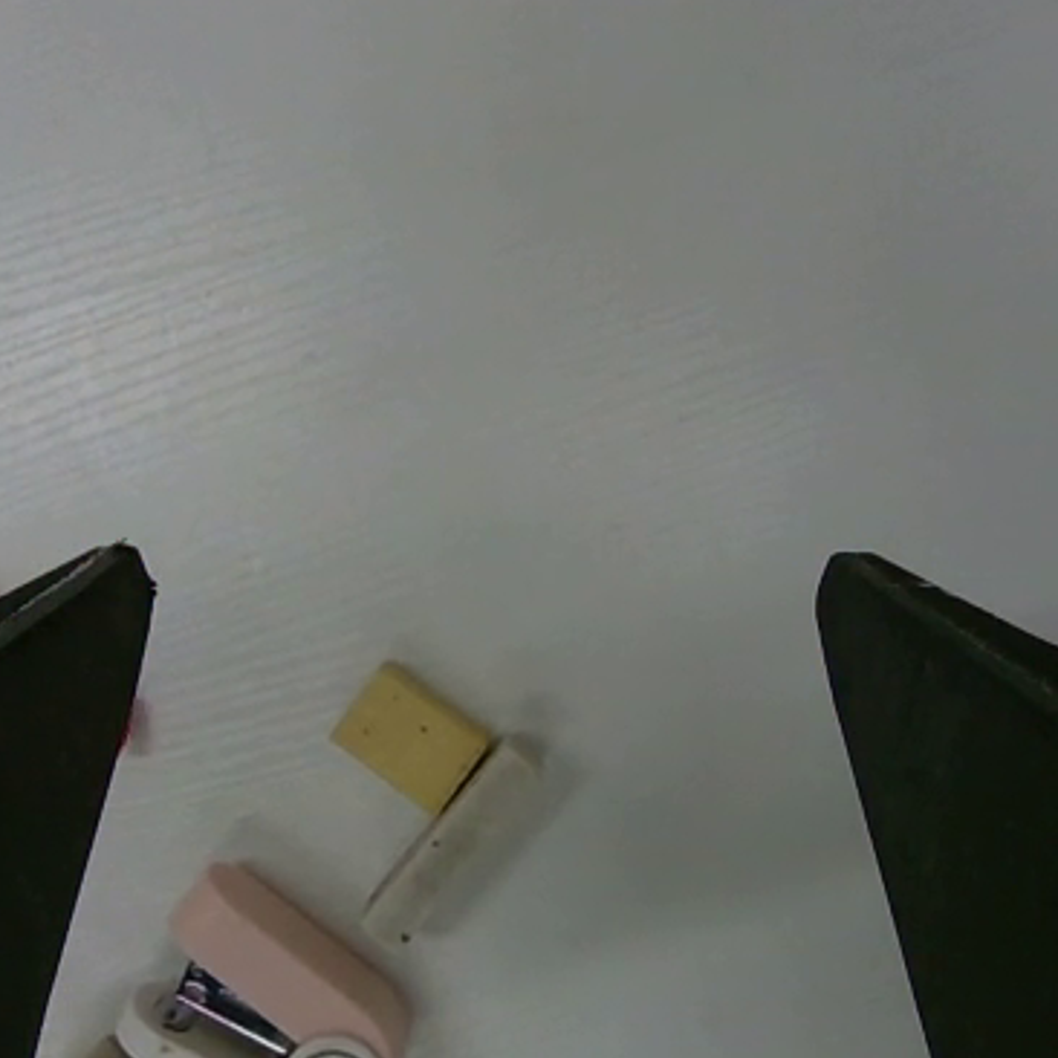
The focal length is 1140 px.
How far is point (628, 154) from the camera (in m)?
0.29
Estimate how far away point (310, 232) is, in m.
0.29
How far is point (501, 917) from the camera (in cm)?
27.4
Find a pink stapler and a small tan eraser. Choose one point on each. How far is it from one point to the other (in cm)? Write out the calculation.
Pink stapler: at (276, 1027), depth ~ 25.6 cm
Small tan eraser: at (400, 727), depth ~ 26.9 cm
Gap across the image ~ 7.0 cm
Depth gap = 26.9 - 25.6 = 1.3 cm
Total distance = sqrt(gap across the image**2 + depth gap**2) = sqrt(7.0**2 + 1.3**2) = 7.1 cm
